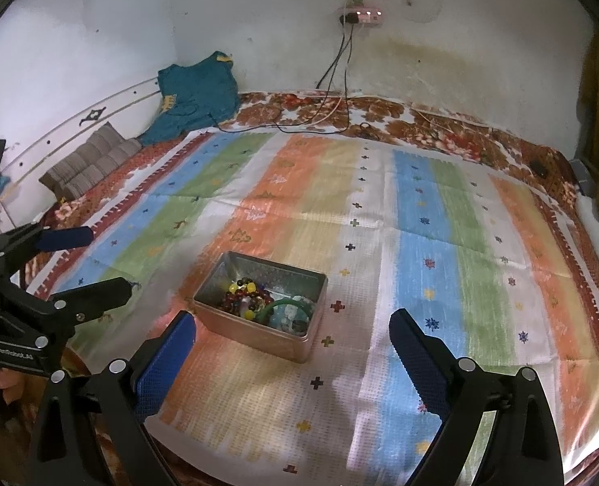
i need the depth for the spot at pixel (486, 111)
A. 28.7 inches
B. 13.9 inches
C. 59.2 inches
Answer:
A. 28.7 inches
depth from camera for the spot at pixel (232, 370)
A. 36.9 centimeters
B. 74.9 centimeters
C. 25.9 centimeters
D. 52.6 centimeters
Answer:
C. 25.9 centimeters
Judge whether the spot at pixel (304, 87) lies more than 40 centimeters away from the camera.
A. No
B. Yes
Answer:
B. Yes
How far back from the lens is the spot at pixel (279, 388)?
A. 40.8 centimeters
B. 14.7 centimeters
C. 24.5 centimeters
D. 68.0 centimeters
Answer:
C. 24.5 centimeters
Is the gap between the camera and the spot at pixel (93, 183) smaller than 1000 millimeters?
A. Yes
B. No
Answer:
A. Yes
